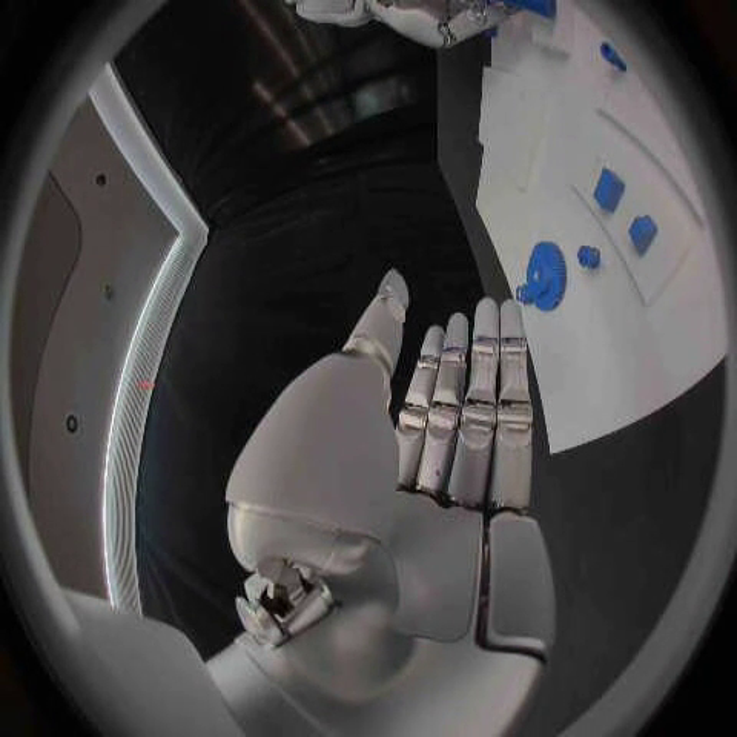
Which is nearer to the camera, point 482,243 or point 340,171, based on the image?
point 482,243

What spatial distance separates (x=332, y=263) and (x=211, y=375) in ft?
2.40

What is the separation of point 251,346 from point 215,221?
1.26 metres

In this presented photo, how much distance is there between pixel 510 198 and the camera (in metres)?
0.23

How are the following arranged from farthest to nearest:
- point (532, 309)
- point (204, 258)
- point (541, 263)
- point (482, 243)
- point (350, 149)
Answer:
point (204, 258) > point (350, 149) > point (482, 243) > point (532, 309) > point (541, 263)

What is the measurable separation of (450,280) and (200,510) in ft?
4.12

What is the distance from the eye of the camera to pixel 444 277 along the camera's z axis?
641mm

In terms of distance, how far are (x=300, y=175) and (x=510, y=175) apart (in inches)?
47.44

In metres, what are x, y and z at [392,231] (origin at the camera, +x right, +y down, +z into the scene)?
(0.081, -0.425, 0.750)

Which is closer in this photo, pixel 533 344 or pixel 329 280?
pixel 533 344

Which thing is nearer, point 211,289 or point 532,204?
point 532,204

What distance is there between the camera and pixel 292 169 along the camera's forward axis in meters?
1.00

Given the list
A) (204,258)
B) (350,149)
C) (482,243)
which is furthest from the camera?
(204,258)

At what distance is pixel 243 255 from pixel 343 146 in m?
0.74

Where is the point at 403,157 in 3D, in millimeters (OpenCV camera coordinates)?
(153, -817, 817)

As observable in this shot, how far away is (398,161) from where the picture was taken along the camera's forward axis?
837 mm

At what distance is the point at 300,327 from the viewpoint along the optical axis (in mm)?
755

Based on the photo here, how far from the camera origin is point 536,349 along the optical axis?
0.23 meters

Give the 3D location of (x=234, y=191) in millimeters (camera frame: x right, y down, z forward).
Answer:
(-979, -1005, 1097)

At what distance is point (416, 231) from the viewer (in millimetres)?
718

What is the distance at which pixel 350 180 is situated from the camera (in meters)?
0.91

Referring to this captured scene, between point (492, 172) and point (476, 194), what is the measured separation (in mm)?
95

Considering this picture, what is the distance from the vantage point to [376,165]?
0.87m
